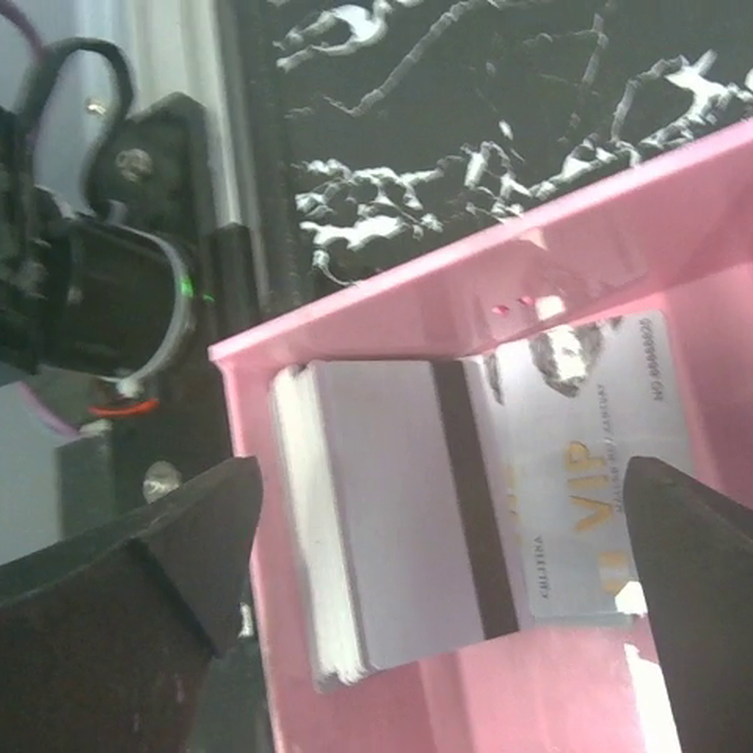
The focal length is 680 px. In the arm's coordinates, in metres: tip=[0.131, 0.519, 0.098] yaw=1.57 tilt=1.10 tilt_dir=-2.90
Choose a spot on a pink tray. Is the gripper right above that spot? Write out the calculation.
Pink tray: pixel (695, 239)
Where the gripper would land: (522, 474)
Error right in the picture: about 0.058 m
Error up in the picture: about 0.055 m
Picture right, in the arm's axes = (cos(yaw), sin(yaw)) = (cos(1.57), sin(1.57)) = (0.001, 1.000)
Picture up, in the arm's axes = (-sin(yaw), cos(yaw)) = (-1.000, 0.001)
Move = error right * picture right + error up * picture up = 0.058 * (0.001, 1.000) + 0.055 * (-1.000, 0.001) = (-0.055, 0.058) m
Goal = tip + move = (0.131, 0.519) + (-0.055, 0.058) = (0.076, 0.577) m
Distance to move = sqrt((-0.055)^2 + 0.058^2) = 0.080 m
Lined up (within 0.02 m)? 0.080 >= 0.02, so no
